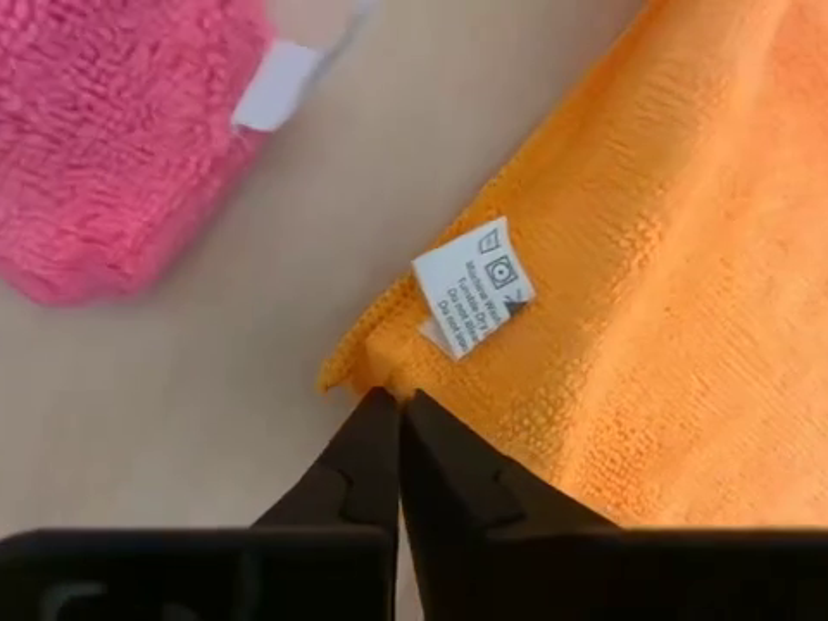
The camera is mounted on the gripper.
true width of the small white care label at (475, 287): 2.1 cm
